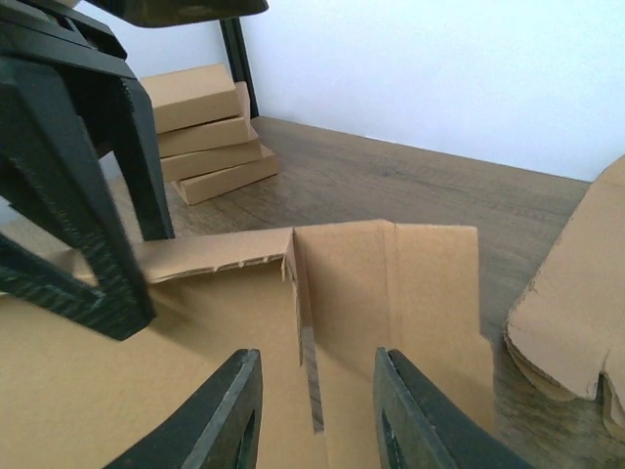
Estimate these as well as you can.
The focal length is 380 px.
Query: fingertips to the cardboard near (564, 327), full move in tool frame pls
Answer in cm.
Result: right: 17.4 / down: 9.9 / forward: 14.2
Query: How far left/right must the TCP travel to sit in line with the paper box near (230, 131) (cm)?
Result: left: 10.6
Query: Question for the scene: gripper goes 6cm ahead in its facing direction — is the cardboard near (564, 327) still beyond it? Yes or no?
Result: yes
